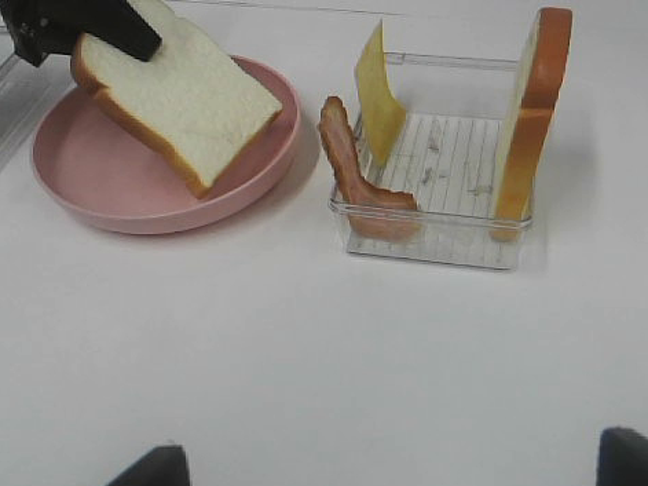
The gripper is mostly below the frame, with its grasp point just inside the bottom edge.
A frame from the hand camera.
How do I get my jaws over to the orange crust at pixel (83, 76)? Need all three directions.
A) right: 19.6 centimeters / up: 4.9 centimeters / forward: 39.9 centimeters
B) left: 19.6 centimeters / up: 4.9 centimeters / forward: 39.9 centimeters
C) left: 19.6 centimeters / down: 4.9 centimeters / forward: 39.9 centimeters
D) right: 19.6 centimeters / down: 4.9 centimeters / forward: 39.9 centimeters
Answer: B
